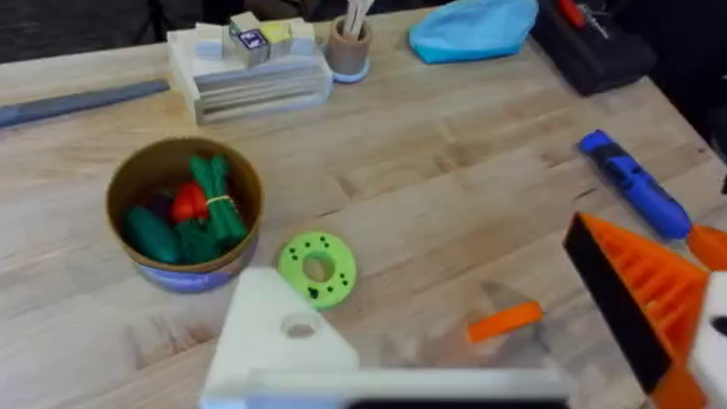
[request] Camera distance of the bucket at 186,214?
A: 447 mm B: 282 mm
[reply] A: 447 mm
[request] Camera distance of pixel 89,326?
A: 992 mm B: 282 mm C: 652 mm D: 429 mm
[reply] D: 429 mm
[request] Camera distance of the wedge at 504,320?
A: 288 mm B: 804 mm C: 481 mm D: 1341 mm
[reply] C: 481 mm
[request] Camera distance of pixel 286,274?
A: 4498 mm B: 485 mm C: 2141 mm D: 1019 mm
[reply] B: 485 mm
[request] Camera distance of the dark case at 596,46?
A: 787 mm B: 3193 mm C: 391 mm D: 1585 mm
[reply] A: 787 mm
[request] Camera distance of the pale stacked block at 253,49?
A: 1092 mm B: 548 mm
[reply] B: 548 mm
